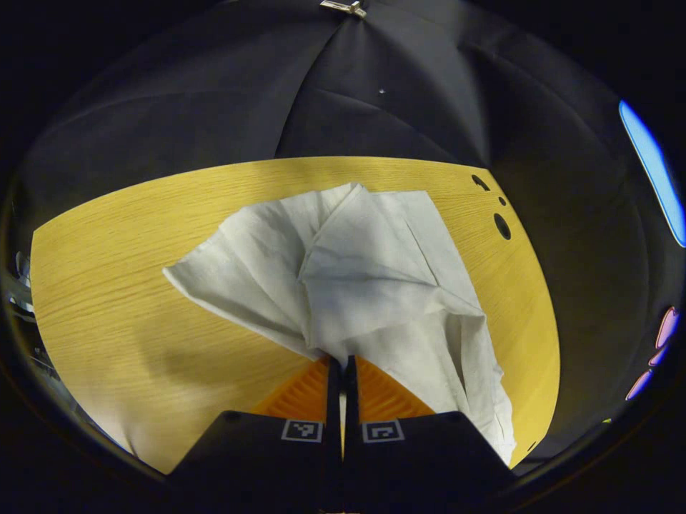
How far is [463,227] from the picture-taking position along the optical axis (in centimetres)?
28.8

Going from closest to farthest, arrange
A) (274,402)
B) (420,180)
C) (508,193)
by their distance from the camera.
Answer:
(274,402)
(420,180)
(508,193)

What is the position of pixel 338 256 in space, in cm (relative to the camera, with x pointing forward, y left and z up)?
(17.0, 0.3, 0.0)

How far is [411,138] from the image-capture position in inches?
19.00

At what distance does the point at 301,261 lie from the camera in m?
0.16

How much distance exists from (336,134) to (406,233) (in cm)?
39.9

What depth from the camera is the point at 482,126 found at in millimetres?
404

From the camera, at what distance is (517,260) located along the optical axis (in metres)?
0.34

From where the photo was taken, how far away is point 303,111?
39.6 centimetres

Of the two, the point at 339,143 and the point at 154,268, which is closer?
the point at 154,268

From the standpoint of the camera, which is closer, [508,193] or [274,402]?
[274,402]

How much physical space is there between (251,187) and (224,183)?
0.080 feet

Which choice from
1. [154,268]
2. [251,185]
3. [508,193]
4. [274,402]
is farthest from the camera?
[508,193]

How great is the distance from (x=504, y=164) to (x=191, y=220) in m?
0.62

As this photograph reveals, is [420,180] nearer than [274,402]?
No

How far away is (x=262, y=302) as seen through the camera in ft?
0.45

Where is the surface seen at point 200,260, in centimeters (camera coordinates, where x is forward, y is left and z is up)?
(13.3, 9.6, -0.2)

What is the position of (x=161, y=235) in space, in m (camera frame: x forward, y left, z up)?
(0.129, 0.134, 0.018)

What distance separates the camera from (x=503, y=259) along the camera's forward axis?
31.1 cm

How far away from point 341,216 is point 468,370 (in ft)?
0.65

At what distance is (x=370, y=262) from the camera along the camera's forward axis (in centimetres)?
17.8

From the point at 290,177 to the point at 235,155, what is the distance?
328mm

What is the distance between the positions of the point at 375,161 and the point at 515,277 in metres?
0.31
